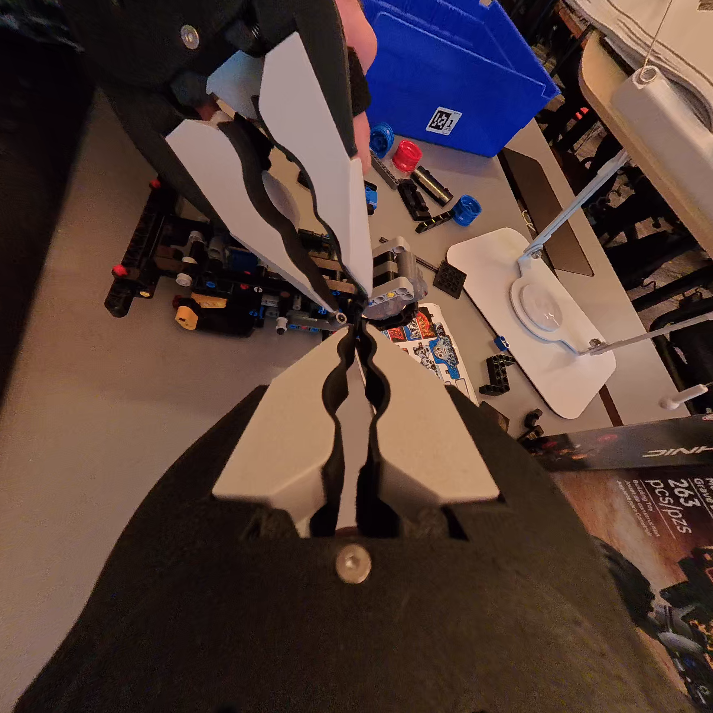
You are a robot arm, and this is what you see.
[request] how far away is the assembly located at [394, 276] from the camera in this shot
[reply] 19 cm
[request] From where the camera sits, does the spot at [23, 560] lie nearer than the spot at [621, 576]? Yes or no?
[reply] Yes
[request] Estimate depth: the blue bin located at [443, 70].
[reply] 33 cm
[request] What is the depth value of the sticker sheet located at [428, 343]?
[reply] 28 cm
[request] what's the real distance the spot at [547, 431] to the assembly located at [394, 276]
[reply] 23 cm
